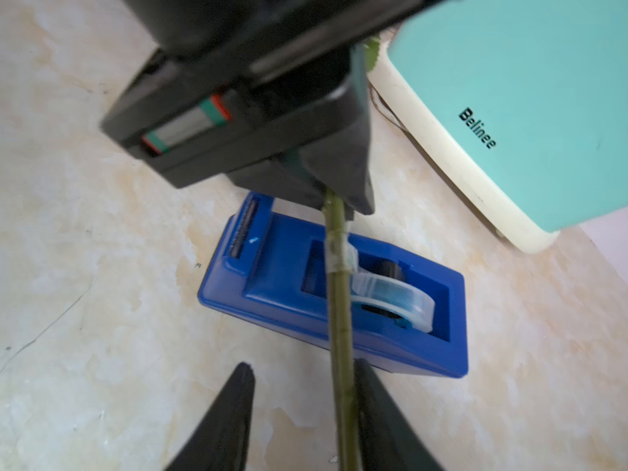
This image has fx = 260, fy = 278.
> i need the depth for the spot at pixel x=135, y=370
Estimated at 144 millimetres.
> What's the distance from my viewpoint to the spot at pixel x=541, y=219?
The depth is 271 millimetres.
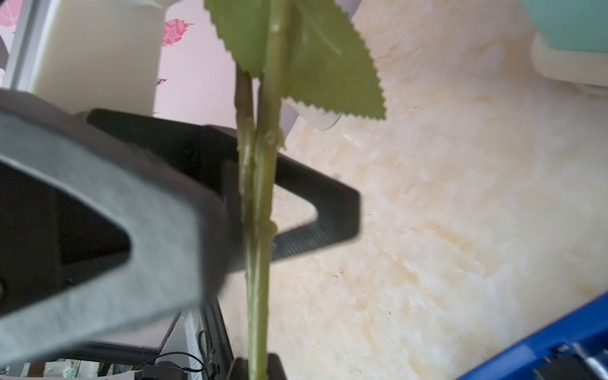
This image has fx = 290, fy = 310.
> i need the depth for the spot at pixel x=455, y=319
Estimated at 272 millimetres.
> What's the distance from my viewpoint to the spot at pixel x=579, y=115?
The depth is 267 millimetres.
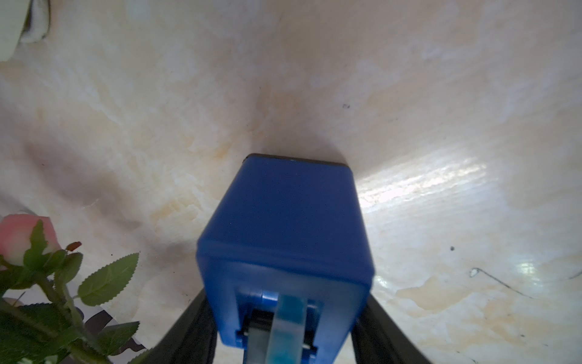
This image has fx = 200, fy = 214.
> i need the depth for the spot at pixel x=350, y=80
Estimated at 98 millimetres.
> What's the distance from my viewpoint to the spot at pixel x=327, y=308?
The depth is 69 millimetres.
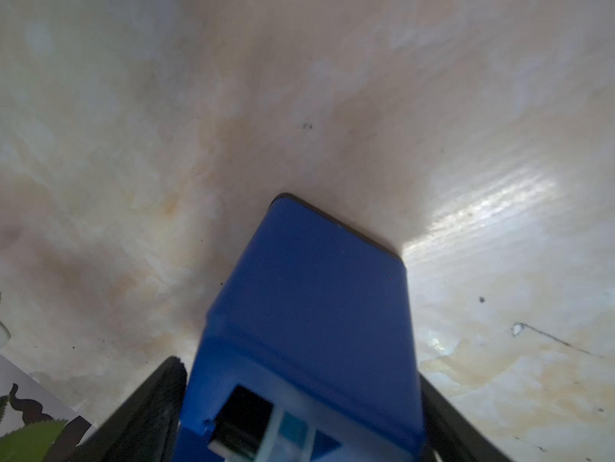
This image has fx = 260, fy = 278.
> i need the depth for the spot at pixel x=147, y=262
Estimated at 160 millimetres.
> What's the distance from my viewpoint to the spot at pixel x=368, y=359?
The depth is 74 millimetres.
